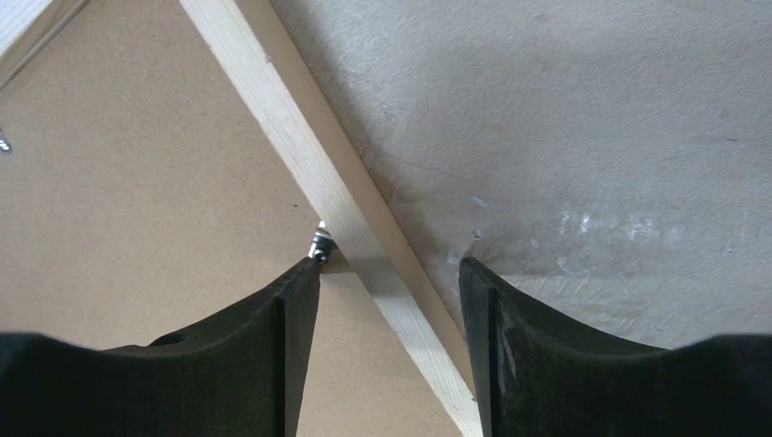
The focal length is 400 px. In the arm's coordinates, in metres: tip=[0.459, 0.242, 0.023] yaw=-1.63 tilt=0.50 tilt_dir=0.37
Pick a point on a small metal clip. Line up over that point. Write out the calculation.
Small metal clip: at (319, 246)
Going straight down, the gripper lands at: (389, 265)
Offset right in the picture ≈ -0.025 m
Offset up in the picture ≈ 0.008 m
Picture right, in the arm's axes = (cos(yaw), sin(yaw)) = (cos(-1.63), sin(-1.63)) = (-0.059, -0.998)
Picture up, in the arm's axes = (-sin(yaw), cos(yaw)) = (0.998, -0.059)
Move = offset right × picture right + offset up × picture up = -0.025 × (-0.059, -0.998) + 0.008 × (0.998, -0.059) = (0.009, 0.024) m
Goal = tip + move = (0.459, 0.242) + (0.009, 0.024) = (0.468, 0.266) m
Length of the move = √(0.009² + 0.024²) = 0.026 m
Already lined up (within 0.02 m)? 0.026 ≥ 0.02, so no
